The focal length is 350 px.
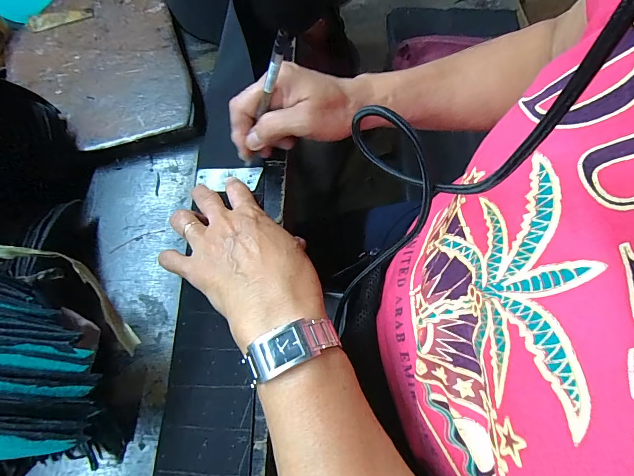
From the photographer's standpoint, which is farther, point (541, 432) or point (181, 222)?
point (181, 222)

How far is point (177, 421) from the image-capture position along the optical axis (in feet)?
0.84

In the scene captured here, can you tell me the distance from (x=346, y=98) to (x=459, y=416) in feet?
0.77

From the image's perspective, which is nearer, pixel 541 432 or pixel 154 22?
pixel 541 432

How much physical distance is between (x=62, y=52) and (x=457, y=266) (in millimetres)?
450

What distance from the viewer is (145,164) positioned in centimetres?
34.6

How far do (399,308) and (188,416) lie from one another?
0.561 feet

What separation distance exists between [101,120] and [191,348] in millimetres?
239

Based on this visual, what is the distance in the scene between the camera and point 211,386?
0.867 ft

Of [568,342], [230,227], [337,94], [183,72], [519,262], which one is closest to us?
[568,342]

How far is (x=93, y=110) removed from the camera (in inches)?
13.77

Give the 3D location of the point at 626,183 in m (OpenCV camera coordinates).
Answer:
(0.119, -0.021, 0.136)

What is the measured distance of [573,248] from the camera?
0.15 metres

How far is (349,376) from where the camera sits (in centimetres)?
19.3

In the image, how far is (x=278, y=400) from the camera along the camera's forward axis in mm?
178

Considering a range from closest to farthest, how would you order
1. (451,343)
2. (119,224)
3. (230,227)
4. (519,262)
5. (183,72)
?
1. (519,262)
2. (451,343)
3. (230,227)
4. (119,224)
5. (183,72)

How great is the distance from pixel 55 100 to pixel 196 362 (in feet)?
0.97

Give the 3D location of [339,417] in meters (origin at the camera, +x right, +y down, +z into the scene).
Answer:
(0.011, 0.088, 0.175)

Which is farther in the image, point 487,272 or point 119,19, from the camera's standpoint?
point 119,19

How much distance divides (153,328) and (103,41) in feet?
1.07

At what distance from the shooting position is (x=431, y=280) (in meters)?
0.21

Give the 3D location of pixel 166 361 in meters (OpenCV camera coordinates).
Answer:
(-0.116, 0.095, 0.273)

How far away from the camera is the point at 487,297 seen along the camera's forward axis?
179mm
